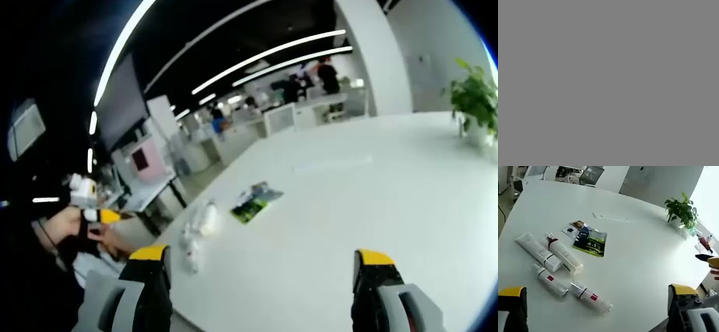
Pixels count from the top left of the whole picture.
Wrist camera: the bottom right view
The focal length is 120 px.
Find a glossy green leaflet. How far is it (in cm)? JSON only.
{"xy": [589, 242], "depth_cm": 46.5}
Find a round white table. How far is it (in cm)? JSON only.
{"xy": [653, 261], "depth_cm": 49.9}
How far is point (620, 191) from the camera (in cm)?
388.1
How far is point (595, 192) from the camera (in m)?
1.03
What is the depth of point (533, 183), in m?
0.80
